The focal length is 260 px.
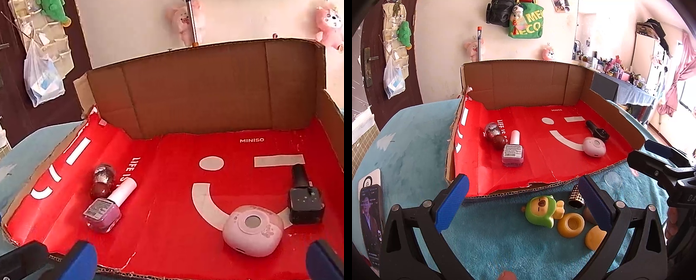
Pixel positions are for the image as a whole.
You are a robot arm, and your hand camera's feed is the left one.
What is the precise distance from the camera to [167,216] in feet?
0.852

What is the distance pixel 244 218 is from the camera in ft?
0.668

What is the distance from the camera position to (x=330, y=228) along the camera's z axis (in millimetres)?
188

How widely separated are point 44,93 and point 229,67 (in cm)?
97.7

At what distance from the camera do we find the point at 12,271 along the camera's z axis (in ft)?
0.373

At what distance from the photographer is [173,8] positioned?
1.263 m

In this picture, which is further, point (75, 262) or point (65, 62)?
point (65, 62)

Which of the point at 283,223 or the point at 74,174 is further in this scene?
the point at 74,174

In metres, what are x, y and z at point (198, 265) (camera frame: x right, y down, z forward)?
(0.021, 0.108, 0.201)

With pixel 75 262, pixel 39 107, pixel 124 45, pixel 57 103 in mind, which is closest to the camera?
pixel 75 262

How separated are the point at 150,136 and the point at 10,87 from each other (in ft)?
2.925

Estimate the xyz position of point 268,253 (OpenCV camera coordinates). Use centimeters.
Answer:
(7.8, 9.1, 18.2)

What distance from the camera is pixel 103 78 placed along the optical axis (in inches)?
15.50

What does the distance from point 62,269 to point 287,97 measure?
1.111 ft

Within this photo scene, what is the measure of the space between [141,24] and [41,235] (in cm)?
134.3

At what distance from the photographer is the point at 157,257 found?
216 mm

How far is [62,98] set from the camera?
127.8cm
